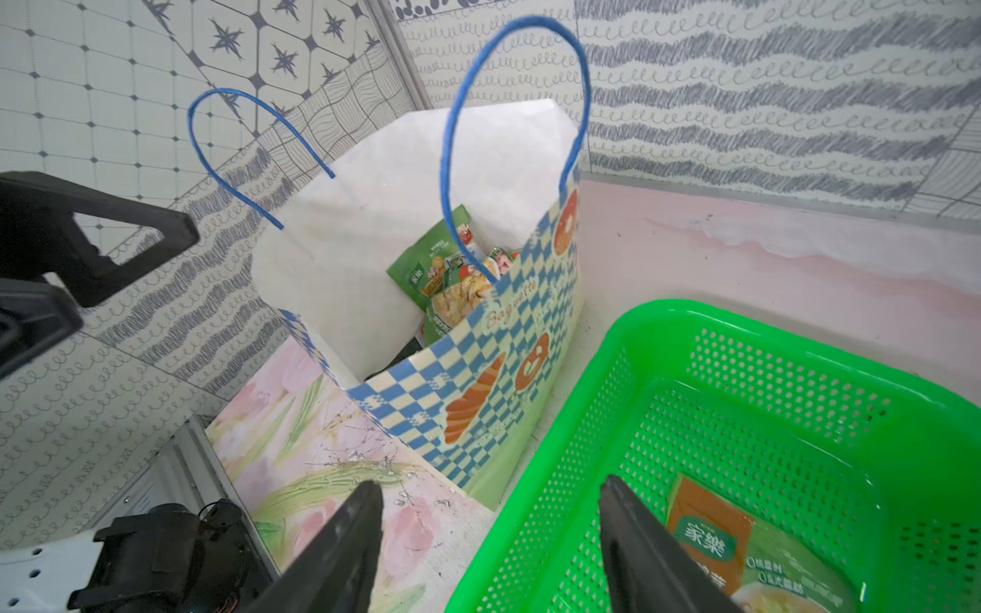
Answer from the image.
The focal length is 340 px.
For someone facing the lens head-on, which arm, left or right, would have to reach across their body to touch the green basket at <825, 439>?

right

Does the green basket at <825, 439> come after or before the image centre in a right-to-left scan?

before

